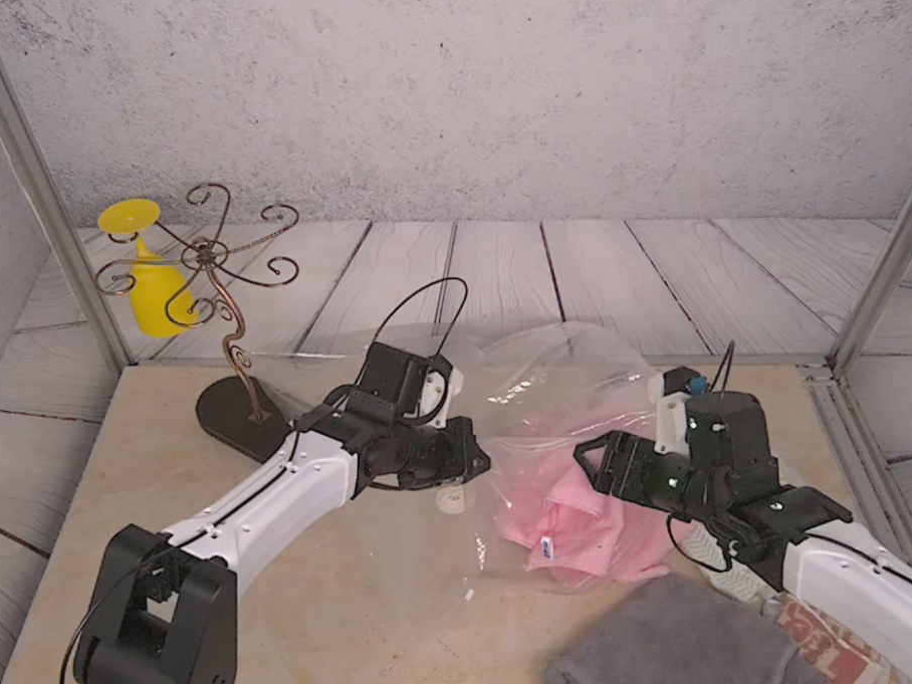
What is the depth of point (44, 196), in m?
1.01
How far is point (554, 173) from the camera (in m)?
1.03
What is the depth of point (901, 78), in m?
0.92
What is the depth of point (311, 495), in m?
0.61
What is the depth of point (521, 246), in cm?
111.2
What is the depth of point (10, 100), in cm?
92.3
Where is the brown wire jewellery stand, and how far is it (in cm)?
(207, 253), 92.0 cm
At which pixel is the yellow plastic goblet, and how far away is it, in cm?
(159, 290), 98.1 cm
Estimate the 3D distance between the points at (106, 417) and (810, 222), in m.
1.09
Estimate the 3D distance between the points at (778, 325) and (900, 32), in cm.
45.4
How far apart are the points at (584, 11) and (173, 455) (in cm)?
80.7
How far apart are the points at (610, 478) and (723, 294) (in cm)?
55.3
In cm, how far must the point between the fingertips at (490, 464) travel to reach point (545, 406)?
14.5
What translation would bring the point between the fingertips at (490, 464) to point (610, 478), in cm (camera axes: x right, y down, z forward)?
11.4, 0.7, -11.9
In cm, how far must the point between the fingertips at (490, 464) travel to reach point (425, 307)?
23.3
